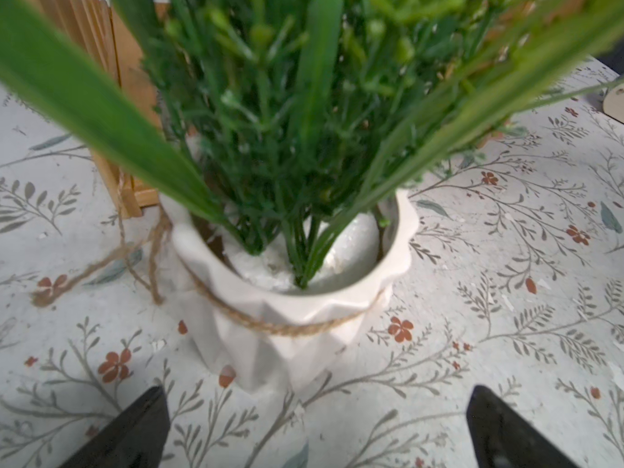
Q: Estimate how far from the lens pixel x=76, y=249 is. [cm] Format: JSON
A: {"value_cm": 15.6}
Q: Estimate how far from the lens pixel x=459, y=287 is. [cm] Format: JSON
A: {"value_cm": 18.8}
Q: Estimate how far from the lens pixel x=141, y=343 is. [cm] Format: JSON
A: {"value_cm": 13.9}
